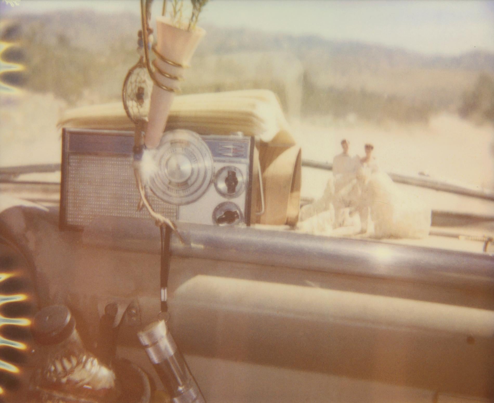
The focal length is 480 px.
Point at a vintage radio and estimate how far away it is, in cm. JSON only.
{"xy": [173, 186], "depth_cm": 58.5}
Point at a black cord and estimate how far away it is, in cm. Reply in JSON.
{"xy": [164, 264], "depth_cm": 53.1}
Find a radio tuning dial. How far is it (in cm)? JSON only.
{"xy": [182, 167], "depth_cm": 57.6}
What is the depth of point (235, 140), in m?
0.58
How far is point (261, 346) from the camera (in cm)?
51.5
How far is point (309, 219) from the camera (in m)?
0.63
